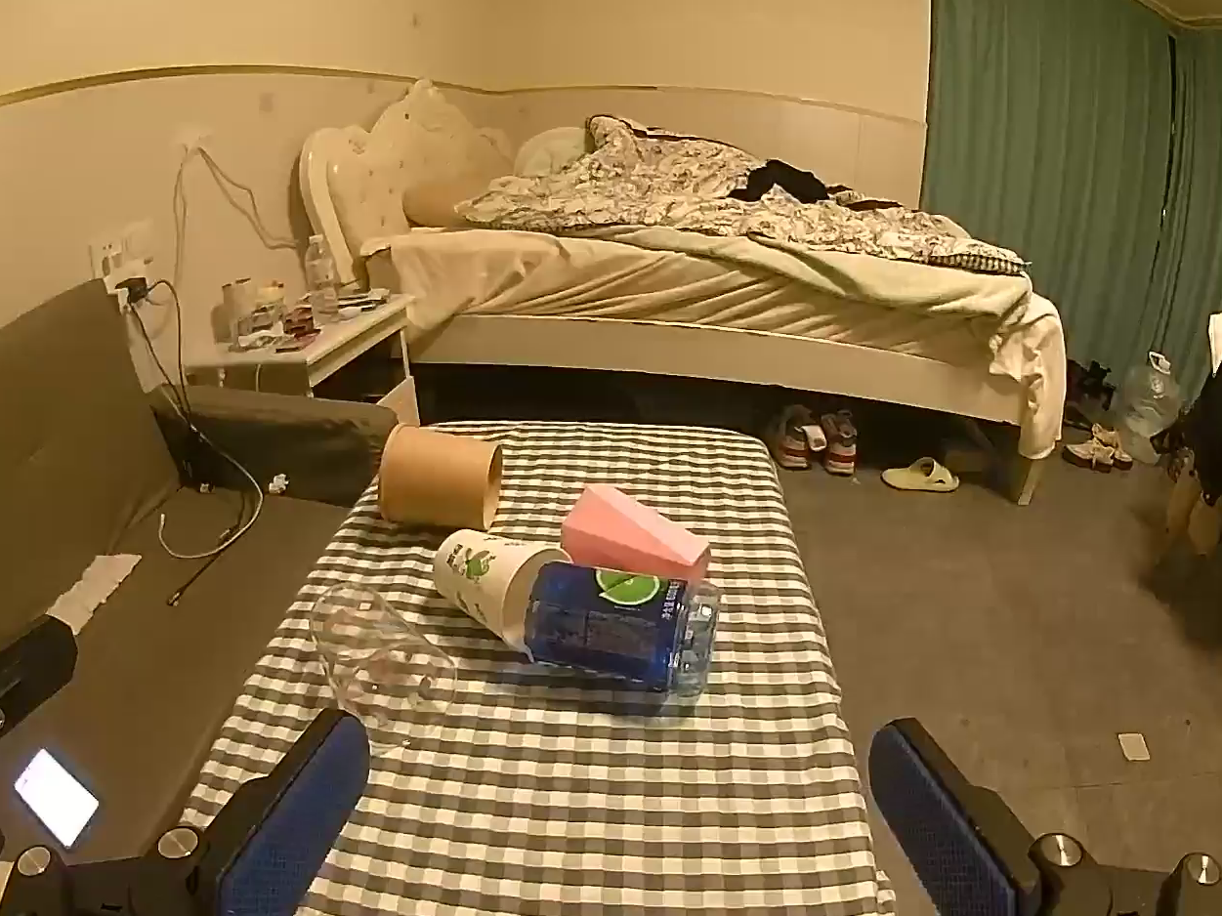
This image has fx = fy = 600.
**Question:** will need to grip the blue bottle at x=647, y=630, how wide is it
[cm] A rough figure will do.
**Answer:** 6 centimetres.

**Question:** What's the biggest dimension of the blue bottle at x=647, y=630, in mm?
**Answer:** 108 millimetres.

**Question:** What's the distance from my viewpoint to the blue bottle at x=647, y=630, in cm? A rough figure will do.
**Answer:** 33 centimetres.

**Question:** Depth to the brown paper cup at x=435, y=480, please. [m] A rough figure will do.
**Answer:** 0.46 metres.

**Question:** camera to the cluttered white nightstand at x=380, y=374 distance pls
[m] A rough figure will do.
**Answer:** 1.47 metres.

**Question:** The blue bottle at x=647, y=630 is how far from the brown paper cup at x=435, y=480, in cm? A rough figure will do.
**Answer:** 22 centimetres.

